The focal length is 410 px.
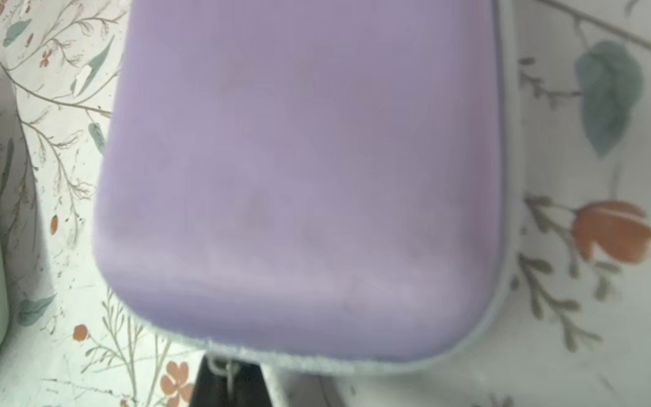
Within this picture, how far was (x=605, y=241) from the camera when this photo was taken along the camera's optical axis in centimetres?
9.4

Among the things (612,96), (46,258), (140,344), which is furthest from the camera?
(46,258)

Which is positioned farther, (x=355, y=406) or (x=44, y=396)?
(x=44, y=396)

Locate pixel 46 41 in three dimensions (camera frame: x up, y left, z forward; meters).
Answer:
(0.088, 0.164, 0.204)

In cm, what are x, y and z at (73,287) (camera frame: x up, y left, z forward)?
(-3.2, 10.0, 15.0)

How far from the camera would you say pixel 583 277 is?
9.5 centimetres

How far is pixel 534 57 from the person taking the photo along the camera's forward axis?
0.345 ft

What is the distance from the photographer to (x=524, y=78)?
10.5 centimetres

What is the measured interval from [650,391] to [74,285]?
0.16 metres

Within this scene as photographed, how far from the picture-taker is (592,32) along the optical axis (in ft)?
0.34

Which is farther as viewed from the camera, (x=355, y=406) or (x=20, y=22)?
(x=20, y=22)

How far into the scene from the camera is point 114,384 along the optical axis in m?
0.13

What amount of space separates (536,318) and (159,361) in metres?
0.10

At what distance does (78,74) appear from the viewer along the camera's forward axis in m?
0.18

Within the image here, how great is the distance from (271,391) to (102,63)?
15.6 centimetres

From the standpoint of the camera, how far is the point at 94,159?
0.16m

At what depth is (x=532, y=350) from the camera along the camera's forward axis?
0.312ft

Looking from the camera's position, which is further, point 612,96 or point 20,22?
point 20,22

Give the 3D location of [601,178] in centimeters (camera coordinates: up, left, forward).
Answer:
(0.6, -5.3, 9.6)

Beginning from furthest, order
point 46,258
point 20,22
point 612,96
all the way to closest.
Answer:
point 20,22, point 46,258, point 612,96

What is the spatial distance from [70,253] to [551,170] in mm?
163

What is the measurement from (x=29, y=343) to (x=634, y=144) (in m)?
0.20

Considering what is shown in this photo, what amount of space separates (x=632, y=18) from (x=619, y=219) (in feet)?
0.13
